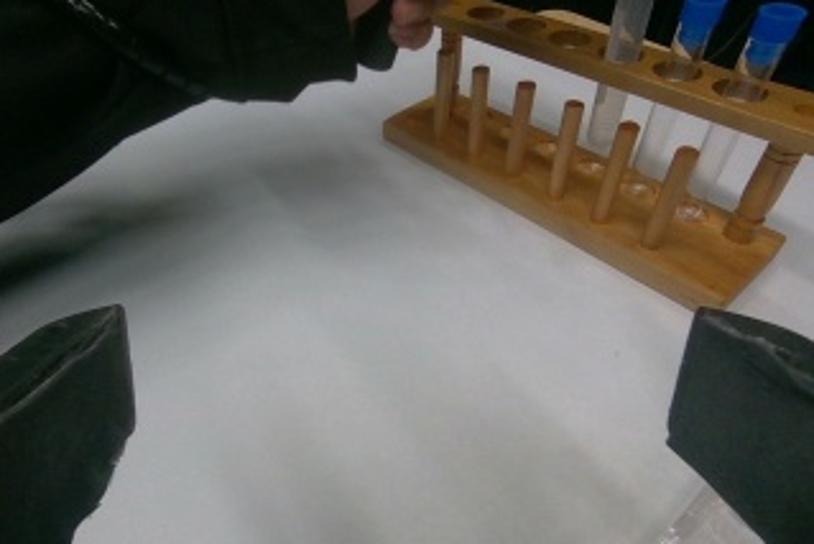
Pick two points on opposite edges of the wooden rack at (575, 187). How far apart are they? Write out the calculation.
Physical size ≈ 20.0 cm
Opposite edges: (443, 46), (770, 206)
Size in pixels = √((770 - 443)² + (206 - 46)²) = 364 px
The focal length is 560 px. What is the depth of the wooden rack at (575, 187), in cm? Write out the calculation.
Depth = focal length · physical size / size in pixels = 560 · 20.0 / 364 = 30.8 cm
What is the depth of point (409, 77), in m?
0.470
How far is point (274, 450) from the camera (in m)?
0.241
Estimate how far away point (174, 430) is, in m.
0.251
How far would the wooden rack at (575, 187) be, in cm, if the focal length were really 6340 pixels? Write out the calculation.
Depth = focal length · physical size / size in pixels = 6340 · 20.0 / 364 = 348.4 cm
